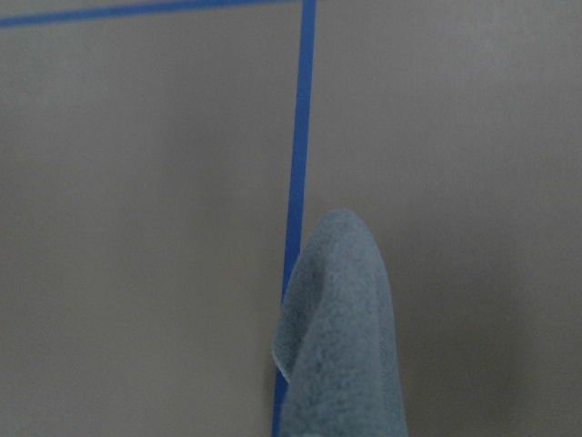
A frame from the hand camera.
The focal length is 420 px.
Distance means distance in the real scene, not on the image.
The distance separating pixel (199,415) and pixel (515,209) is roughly 229 millimeters.
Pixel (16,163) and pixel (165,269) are 156 millimeters apart.
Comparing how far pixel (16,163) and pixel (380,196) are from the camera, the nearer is pixel (380,196).
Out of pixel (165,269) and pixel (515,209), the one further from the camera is pixel (165,269).
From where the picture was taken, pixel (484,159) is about 256 millimeters away.
